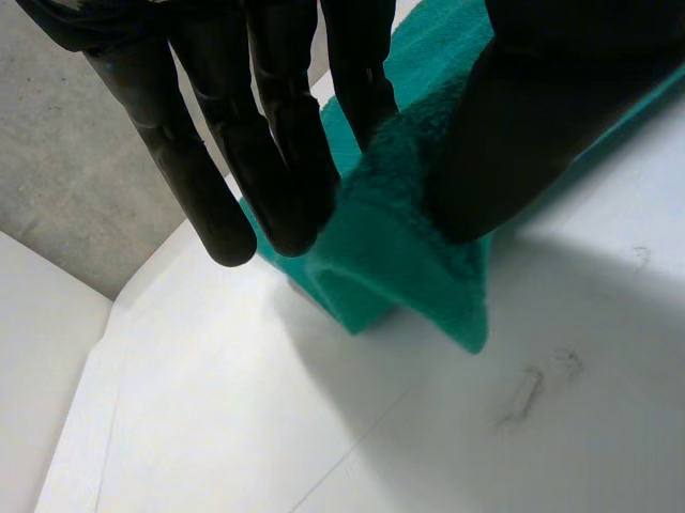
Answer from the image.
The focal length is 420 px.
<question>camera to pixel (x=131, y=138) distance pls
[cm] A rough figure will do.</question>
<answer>Pixel (x=131, y=138) sits about 56 centimetres away.</answer>
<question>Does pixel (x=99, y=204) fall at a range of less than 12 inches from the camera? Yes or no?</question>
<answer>no</answer>
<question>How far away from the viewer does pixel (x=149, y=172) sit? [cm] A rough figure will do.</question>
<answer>Looks like 58 centimetres.</answer>
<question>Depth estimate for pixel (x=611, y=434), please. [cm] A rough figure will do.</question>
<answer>It's 9 centimetres away.</answer>
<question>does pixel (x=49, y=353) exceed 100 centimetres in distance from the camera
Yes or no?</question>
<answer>no</answer>
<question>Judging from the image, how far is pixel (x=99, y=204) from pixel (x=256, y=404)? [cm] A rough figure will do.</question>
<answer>About 51 centimetres, straight-line.</answer>
